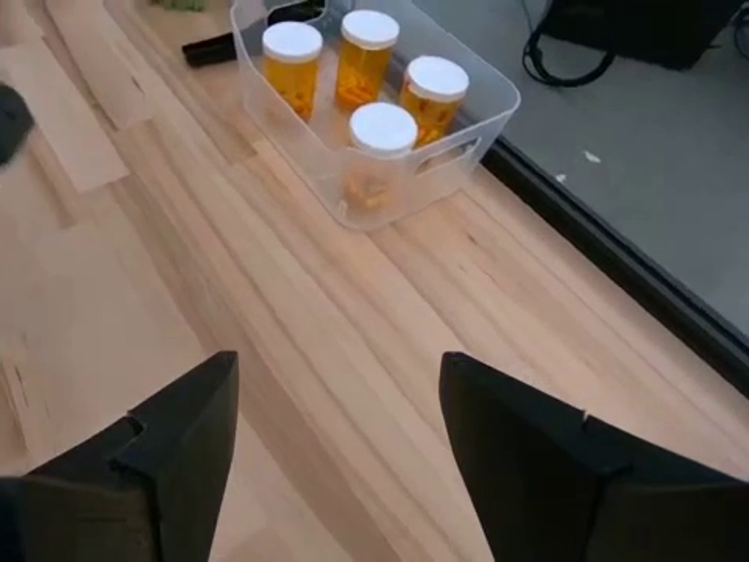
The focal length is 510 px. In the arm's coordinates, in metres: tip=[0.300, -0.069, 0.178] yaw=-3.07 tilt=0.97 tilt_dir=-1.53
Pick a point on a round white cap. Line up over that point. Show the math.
Round white cap: at (369, 25)
Where the gripper would land: (306, 525)
Error right in the picture ≈ 0.046 m
Error up in the picture ≈ 0.344 m
Picture right, in the arm's axes = (cos(yaw), sin(yaw)) = (cos(-3.07), sin(-3.07)) = (-0.997, -0.072)
Picture up, in the arm's axes = (-sin(yaw), cos(yaw)) = (0.072, -0.997)
Move = error right * picture right + error up * picture up = 0.046 * (-0.997, -0.072) + 0.344 * (0.072, -0.997) = (-0.021, -0.346) m
New position = tip + move = (0.300, -0.069) + (-0.021, -0.346) = (0.279, -0.415) m
Distance to move = sqrt((-0.021)^2 + (-0.346)^2) = 0.347 m
Already lined up (within 0.02 m)? 0.347 >= 0.02, so no
